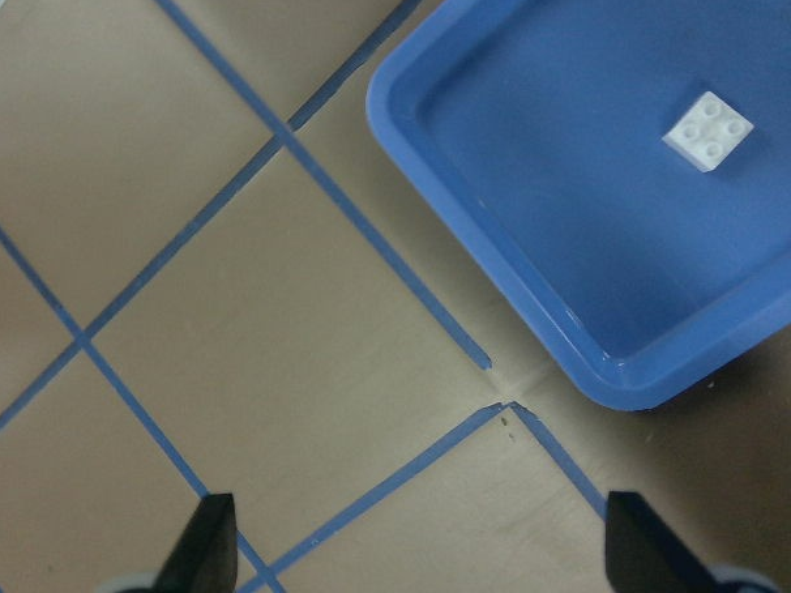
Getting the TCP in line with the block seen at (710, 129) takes 0.186 m right and 0.126 m up.
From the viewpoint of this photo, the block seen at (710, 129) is 0.358 m away.
